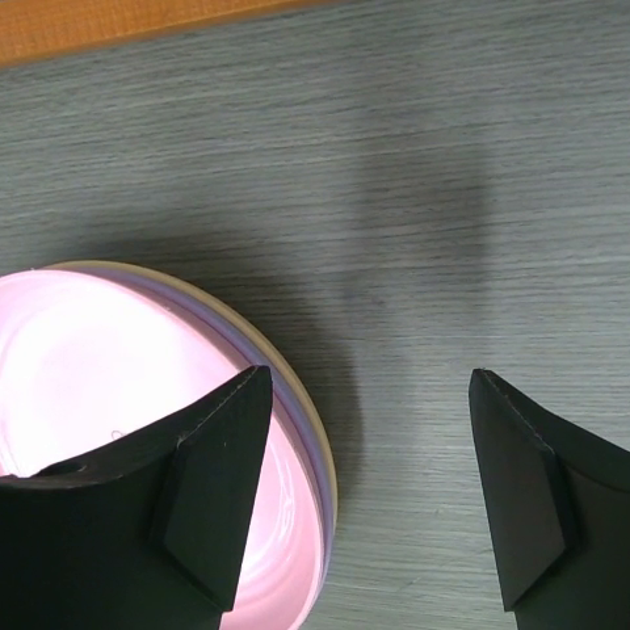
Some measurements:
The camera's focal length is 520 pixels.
What is the remaining forward travel for the fingers to reach the lilac plate at pixel 299,425?
1.0 cm.
Would the gripper have to move left or right to meet the yellow-orange plate at pixel 330,467?
Left.
Which way is the lilac plate at pixel 299,425 from the gripper, left or right?
Left.
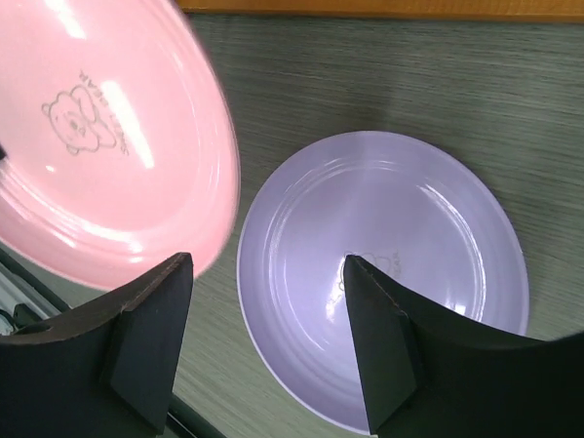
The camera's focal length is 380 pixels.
What is the remaining forward travel for the fingers to reach the lilac plate at pixel 399,217?
8.1 cm.
Would the gripper have to move left or right to meet the pink plate at pixel 87,129?
Left.
Which way is the lilac plate at pixel 399,217 from the gripper, left or right?
Right.
